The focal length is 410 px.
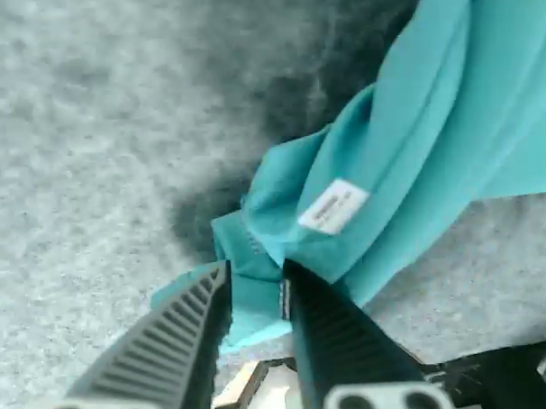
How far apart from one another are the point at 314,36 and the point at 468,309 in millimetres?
181

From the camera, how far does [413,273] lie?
0.209 metres

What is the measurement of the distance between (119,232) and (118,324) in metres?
0.061

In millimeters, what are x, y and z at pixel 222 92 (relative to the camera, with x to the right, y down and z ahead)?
(-17, -38, 139)

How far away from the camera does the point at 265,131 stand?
150 millimetres

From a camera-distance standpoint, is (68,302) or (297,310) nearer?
(297,310)

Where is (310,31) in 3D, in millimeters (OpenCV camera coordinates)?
(12, -55, 131)

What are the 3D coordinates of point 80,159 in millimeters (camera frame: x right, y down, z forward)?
(-69, -16, 147)

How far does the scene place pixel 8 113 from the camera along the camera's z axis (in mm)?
134

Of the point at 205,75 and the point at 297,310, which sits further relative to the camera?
the point at 205,75

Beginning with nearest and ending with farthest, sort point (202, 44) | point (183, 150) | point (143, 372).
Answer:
point (143, 372) < point (202, 44) < point (183, 150)

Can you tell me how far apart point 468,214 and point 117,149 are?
0.502ft

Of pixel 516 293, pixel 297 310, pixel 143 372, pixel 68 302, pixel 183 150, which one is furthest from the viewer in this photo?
pixel 516 293

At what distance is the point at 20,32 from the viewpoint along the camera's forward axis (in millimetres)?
120

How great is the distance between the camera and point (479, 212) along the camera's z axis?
18.8 cm

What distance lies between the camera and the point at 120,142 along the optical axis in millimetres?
145

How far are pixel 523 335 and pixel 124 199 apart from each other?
253mm

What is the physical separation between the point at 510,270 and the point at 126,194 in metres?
0.196

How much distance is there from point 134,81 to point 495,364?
270mm

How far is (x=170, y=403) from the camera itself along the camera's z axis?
7.5 centimetres

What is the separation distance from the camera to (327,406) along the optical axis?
72 millimetres

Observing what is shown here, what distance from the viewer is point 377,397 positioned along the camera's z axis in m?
0.074

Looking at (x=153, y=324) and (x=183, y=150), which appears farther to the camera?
(x=183, y=150)
